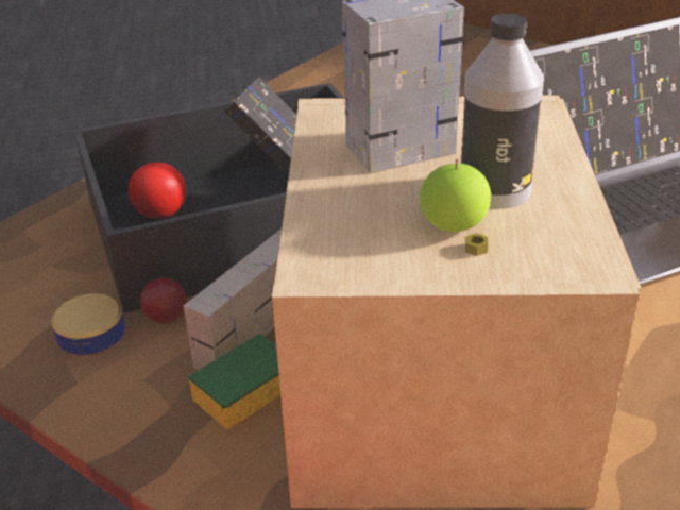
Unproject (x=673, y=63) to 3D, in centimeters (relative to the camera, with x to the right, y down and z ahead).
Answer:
(51.0, -29.4, 136.9)

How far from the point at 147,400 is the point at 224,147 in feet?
1.680

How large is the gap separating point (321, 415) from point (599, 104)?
2.476 ft

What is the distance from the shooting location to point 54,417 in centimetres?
100.2

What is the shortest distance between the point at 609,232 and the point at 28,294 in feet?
2.505

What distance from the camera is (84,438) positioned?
0.975 meters

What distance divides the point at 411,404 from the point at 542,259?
174 millimetres

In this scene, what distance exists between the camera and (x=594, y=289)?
0.733 m

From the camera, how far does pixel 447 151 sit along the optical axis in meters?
0.919

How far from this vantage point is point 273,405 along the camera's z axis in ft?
3.306

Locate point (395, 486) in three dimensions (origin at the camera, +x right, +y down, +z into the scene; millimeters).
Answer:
(54, 224, 868)

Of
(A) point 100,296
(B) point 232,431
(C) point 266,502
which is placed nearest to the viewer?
(C) point 266,502

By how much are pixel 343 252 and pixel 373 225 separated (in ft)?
0.162

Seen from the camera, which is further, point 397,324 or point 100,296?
point 100,296

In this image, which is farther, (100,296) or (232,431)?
(100,296)

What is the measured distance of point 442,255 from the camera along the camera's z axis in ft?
2.555

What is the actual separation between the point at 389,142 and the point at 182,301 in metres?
0.373

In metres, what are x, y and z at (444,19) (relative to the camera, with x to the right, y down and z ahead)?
(0.098, -0.219, 0.834)

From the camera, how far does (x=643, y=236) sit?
1.238 metres

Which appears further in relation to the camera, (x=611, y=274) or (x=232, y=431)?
(x=232, y=431)

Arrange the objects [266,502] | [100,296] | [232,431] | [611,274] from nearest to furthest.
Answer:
[611,274] → [266,502] → [232,431] → [100,296]

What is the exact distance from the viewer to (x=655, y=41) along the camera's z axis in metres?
1.347

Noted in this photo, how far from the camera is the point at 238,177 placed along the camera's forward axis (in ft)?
4.649
